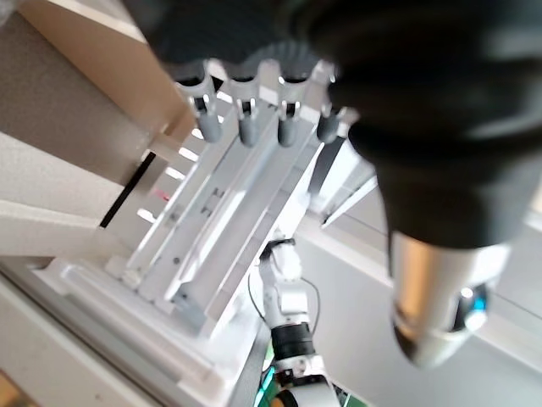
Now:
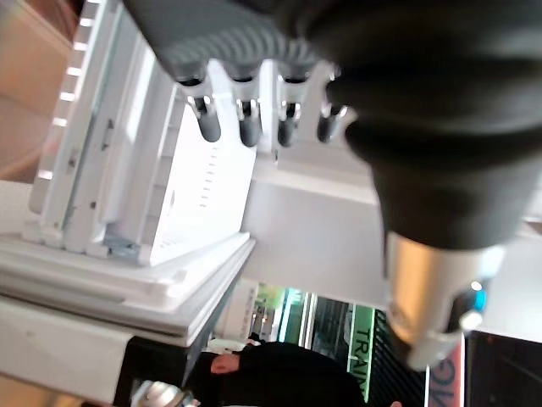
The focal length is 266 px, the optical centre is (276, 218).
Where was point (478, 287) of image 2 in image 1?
on the gripper
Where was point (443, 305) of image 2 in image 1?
on the gripper
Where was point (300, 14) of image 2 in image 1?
on the gripper
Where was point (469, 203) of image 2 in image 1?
on the gripper
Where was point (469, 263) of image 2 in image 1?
on the gripper
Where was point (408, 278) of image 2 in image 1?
on the gripper
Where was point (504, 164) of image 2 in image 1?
on the gripper
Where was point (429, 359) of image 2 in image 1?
on the gripper
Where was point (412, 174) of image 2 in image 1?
on the gripper
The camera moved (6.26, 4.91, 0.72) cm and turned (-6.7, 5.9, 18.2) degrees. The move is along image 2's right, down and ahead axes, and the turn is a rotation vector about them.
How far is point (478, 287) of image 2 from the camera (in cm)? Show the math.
Same point in image 1: it moves with the camera, so can't triangulate
Estimated depth ≈ 7.6 cm
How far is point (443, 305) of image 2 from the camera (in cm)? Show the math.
Same point in image 1: it moves with the camera, so can't triangulate
Estimated depth ≈ 8.0 cm
